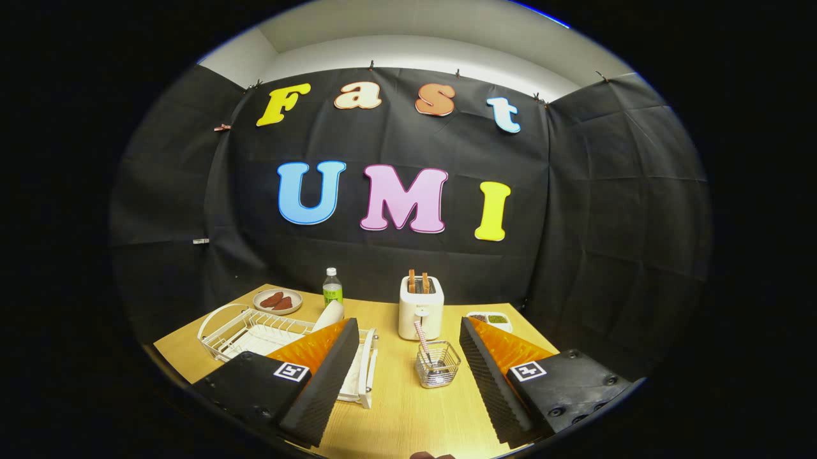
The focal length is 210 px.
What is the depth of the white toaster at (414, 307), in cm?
56.7
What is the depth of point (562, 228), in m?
0.847
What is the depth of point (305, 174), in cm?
79.0
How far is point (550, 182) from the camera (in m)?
0.918
